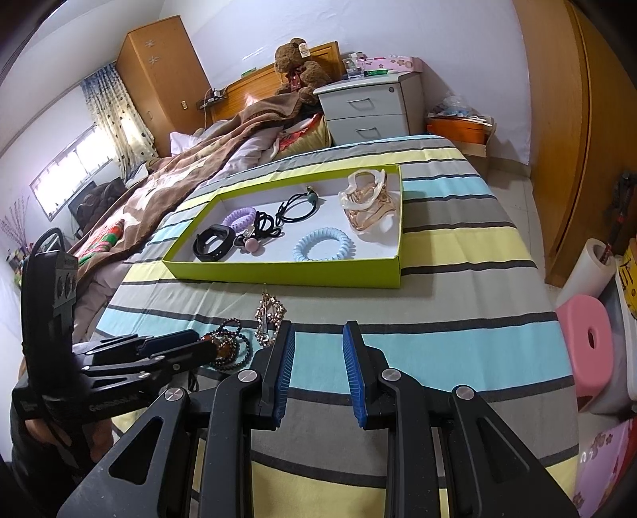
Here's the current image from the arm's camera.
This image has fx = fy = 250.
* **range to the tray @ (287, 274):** 20 cm.
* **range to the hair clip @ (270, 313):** 20 cm.
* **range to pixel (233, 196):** 35 cm.
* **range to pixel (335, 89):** 85 cm.
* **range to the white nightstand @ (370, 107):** 85 cm.
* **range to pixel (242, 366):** 17 cm.
